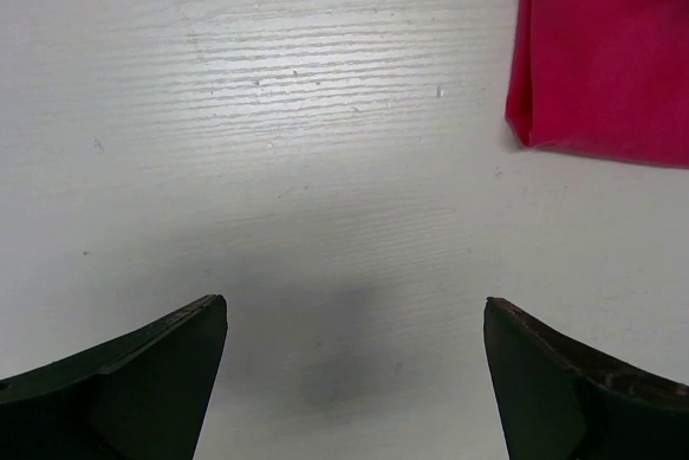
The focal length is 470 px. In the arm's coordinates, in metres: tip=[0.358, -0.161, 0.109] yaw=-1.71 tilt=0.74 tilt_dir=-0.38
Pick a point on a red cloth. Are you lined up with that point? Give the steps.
Red cloth: pixel (634, 66)
Going straight down, the gripper lands at: (322, 255)
Offset right in the picture ~ 0.165 m
Offset up in the picture ~ 0.097 m
Picture right, in the arm's axes = (cos(yaw), sin(yaw)) = (cos(-1.71), sin(-1.71)) = (-0.139, -0.990)
Picture up, in the arm's axes = (-sin(yaw), cos(yaw)) = (0.990, -0.139)
Move = offset right * picture right + offset up * picture up = 0.165 * (-0.139, -0.990) + 0.097 * (0.990, -0.139) = (0.073, -0.177) m
New position = tip + move = (0.358, -0.161) + (0.073, -0.177) = (0.431, -0.338) m
Length of the move = sqrt(0.073**2 + (-0.177)**2) = 0.191 m
Lined up (within 0.02 m)? 0.191 >= 0.02, so no
